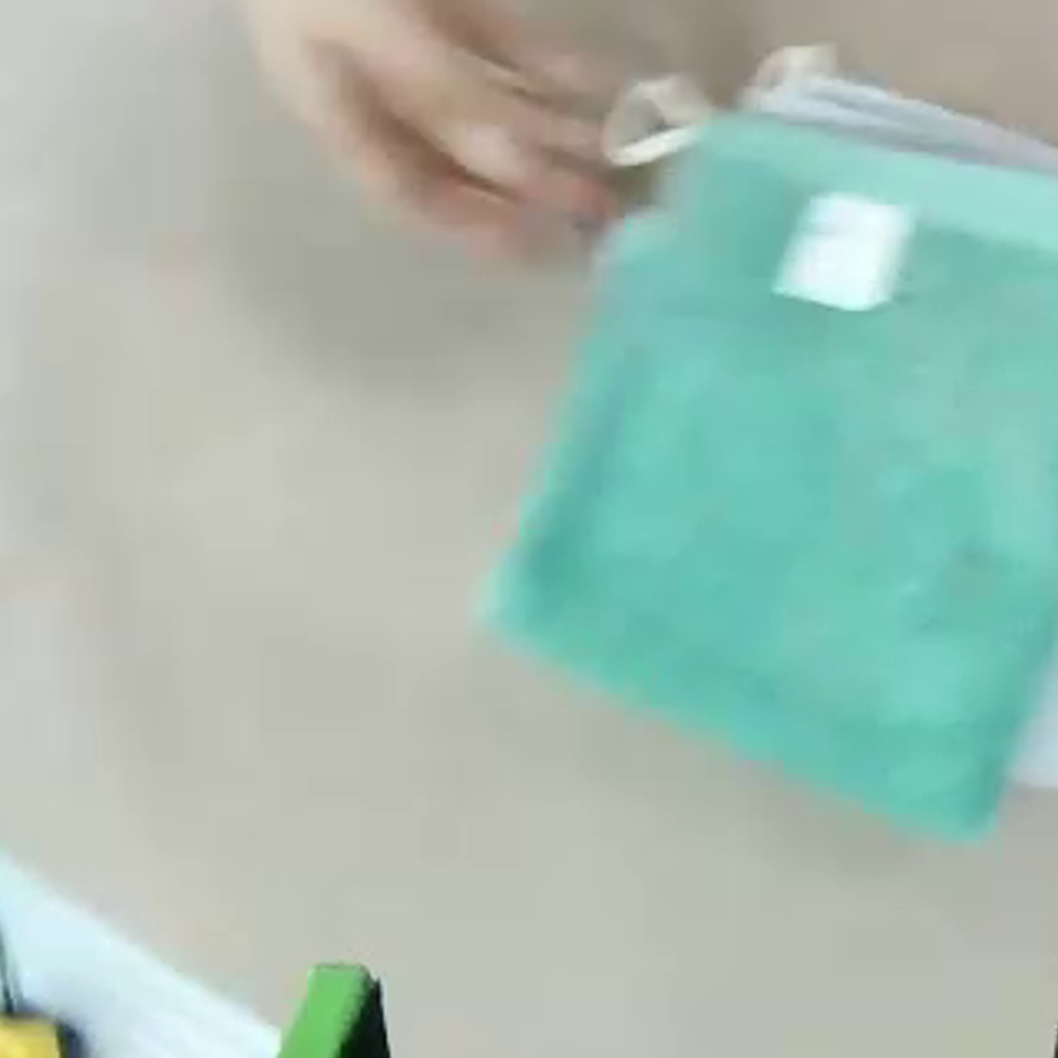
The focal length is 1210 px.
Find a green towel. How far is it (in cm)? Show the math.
Pixel: (861, 454)
Edges: (741, 745), (934, 158)
Apparent size = √((934 - 741)² + (745 - 158)²) = 618 px
True size ≈ 18.0 cm
Depth = focal length × true size / apparent size = 1210 × 18.0 / 618 = 35.2 cm
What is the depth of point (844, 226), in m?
0.329
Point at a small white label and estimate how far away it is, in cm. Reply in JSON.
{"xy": [838, 249], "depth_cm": 33.1}
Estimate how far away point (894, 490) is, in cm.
32.9
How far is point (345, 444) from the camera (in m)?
0.464
